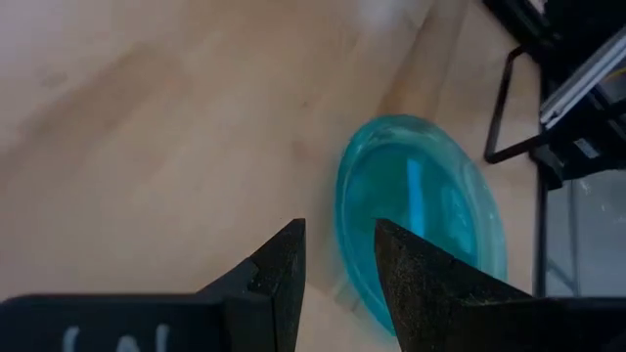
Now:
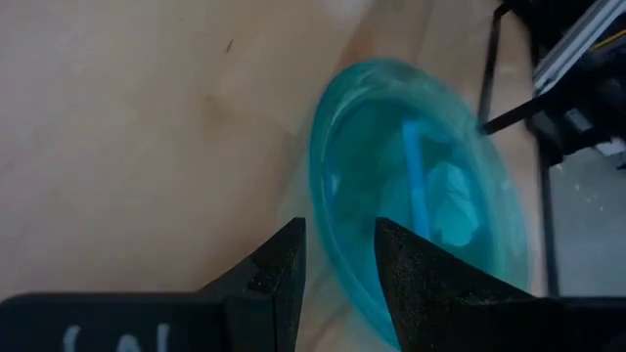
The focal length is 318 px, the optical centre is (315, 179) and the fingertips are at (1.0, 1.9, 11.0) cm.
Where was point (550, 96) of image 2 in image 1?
[553, 132]
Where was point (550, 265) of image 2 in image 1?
[540, 270]
